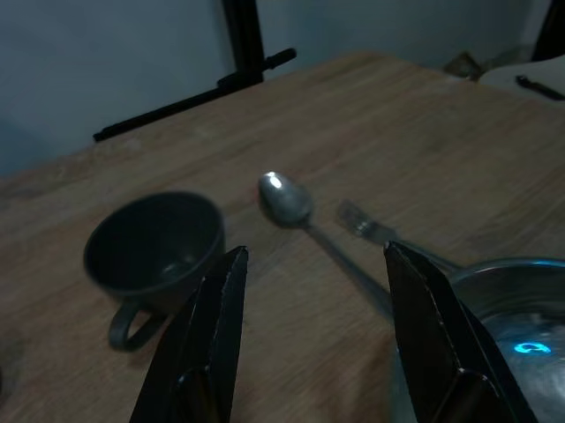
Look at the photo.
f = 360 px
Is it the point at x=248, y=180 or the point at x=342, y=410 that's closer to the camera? The point at x=342, y=410
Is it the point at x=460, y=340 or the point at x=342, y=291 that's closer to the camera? The point at x=460, y=340
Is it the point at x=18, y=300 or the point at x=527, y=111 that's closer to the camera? The point at x=18, y=300
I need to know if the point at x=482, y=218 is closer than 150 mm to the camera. No
